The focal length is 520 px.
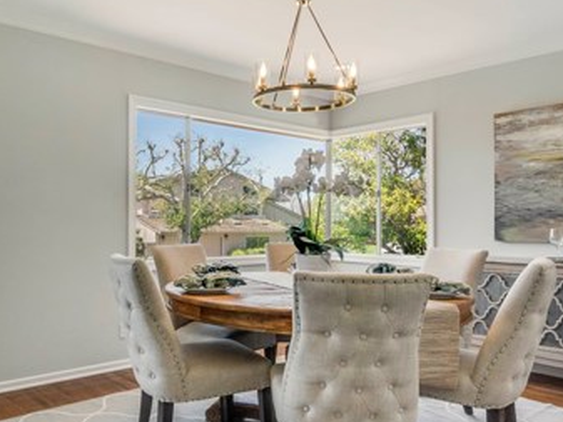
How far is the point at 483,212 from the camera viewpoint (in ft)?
14.6

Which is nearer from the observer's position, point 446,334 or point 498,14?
point 446,334

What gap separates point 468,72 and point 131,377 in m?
3.63

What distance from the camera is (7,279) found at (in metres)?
3.25

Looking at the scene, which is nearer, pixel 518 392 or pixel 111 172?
pixel 518 392

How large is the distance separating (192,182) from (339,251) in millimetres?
2115

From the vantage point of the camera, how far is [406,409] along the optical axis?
6.05 feet

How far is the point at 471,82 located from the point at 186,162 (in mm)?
2465

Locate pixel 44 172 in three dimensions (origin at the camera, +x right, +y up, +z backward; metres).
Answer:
(-1.62, 0.26, -3.45)

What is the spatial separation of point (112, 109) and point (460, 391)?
2.98 metres

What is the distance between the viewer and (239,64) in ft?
15.0

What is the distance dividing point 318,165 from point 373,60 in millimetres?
2219

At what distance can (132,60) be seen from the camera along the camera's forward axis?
397 centimetres

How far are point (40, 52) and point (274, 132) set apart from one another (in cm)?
234

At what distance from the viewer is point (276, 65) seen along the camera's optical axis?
14.8 feet

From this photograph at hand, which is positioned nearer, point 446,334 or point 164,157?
point 446,334

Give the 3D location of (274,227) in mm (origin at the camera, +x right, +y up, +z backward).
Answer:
(-82, -165, -5082)

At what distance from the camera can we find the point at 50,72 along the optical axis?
350 centimetres

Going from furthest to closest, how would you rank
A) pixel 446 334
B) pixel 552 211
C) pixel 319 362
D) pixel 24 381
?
pixel 552 211 → pixel 24 381 → pixel 446 334 → pixel 319 362

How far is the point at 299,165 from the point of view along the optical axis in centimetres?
262

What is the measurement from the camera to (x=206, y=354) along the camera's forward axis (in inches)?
93.0

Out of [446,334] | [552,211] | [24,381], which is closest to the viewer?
[446,334]

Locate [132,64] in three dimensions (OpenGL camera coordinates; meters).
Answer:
(-1.15, 1.12, -3.97)
